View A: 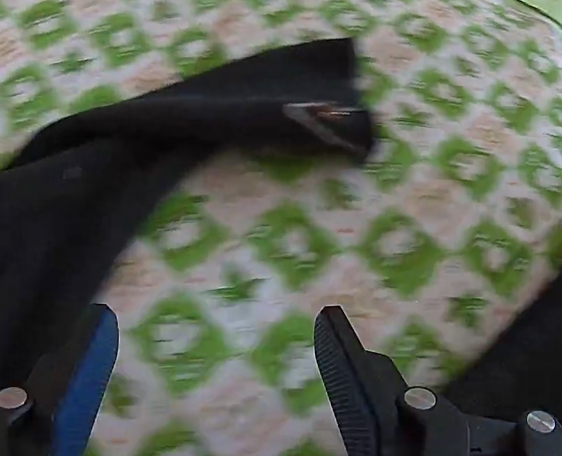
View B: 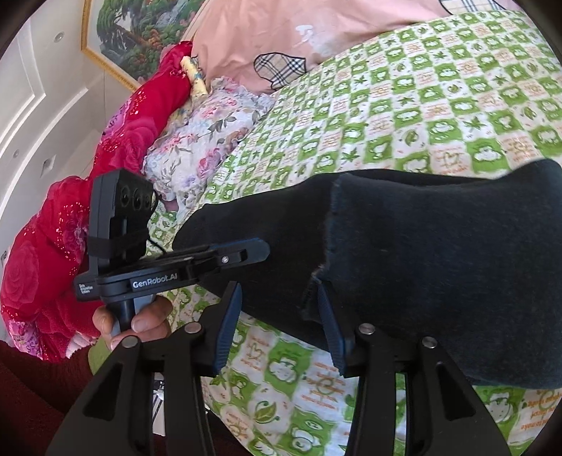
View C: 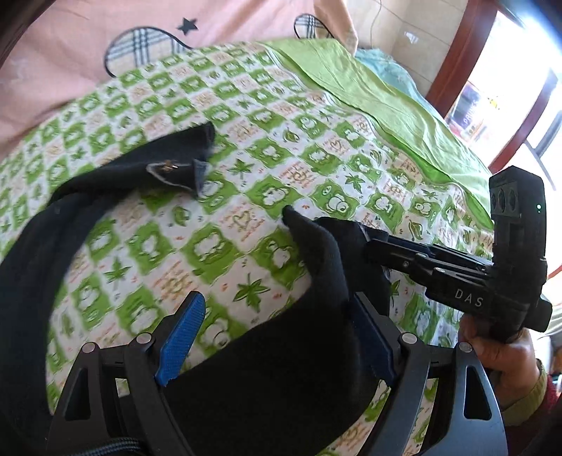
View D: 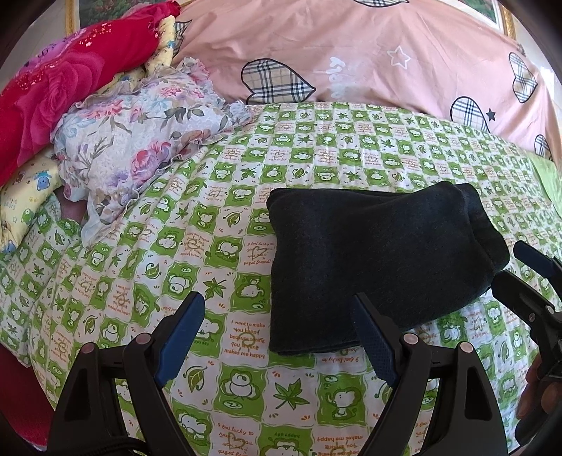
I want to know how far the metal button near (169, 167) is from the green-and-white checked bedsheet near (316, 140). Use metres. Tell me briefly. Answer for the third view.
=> Somewhere around 0.179 m.
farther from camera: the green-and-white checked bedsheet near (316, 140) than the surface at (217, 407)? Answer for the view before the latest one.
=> Yep.
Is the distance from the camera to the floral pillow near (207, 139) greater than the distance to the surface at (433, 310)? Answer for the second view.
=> Yep.
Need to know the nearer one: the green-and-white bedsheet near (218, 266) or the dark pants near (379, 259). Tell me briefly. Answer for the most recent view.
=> The dark pants is closest.
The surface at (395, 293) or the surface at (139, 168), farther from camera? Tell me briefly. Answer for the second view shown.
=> The surface at (139, 168) sits farther back.
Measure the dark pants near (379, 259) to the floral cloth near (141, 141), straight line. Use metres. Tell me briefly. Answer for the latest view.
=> I'd say 0.400 m.
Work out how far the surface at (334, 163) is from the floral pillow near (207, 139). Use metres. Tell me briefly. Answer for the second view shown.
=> It's about 0.442 m.
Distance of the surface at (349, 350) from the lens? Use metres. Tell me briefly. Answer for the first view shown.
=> I'd say 0.099 m.
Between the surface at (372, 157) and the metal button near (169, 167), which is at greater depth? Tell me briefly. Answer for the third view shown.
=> Farther: the surface at (372, 157)
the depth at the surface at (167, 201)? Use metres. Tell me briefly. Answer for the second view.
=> Its depth is about 0.604 m.
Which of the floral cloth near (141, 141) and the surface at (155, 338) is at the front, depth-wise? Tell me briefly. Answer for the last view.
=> The surface at (155, 338), it seems.
